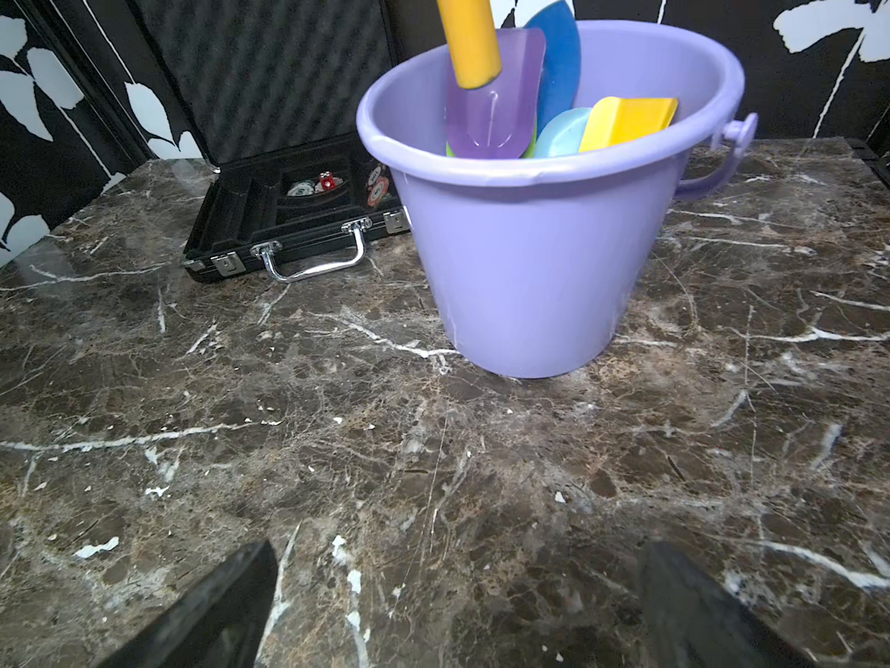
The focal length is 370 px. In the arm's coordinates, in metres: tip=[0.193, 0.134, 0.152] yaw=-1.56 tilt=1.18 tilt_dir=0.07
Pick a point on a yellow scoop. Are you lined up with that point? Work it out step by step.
Yellow scoop: pixel (628, 122)
Where the gripper would land if lowered vertically: (495, 631)
Error right in the image ≈ 0.120 m
Error up in the image ≈ 0.253 m
Image right, in the arm's axes = (cos(yaw), sin(yaw)) = (cos(-1.56), sin(-1.56)) = (0.011, -1.000)
Image up, in the arm's axes = (-sin(yaw), cos(yaw)) = (1.000, 0.011)
Move = error right × image right + error up × image up = 0.120 × (0.011, -1.000) + 0.253 × (1.000, 0.011) = (0.254, -0.117) m
New position = tip + move = (0.193, 0.134) + (0.254, -0.117) = (0.447, 0.017) m
Distance to move = √(0.254² + (-0.117)²) = 0.280 m
Lined up (within 0.02 m)? 0.280 ≥ 0.02, so no
